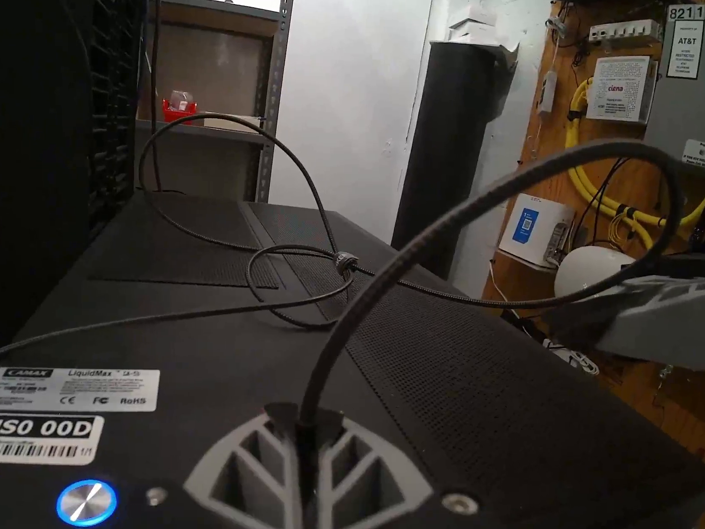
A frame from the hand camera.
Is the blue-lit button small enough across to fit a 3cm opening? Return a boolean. true
